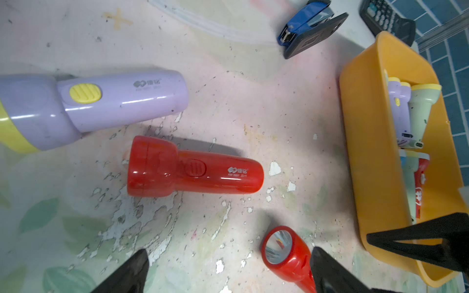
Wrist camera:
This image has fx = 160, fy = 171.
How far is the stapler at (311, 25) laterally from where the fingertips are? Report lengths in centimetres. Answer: right 13.0 centimetres
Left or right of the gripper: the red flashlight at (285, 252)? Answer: right
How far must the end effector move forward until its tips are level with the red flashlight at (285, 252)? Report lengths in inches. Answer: 1.8 inches
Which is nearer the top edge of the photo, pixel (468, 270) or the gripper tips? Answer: the gripper tips
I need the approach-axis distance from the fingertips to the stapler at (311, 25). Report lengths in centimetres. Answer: 25.6 centimetres
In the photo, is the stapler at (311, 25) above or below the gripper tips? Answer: above
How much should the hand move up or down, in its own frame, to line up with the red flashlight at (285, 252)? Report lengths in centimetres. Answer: down 6.8 centimetres
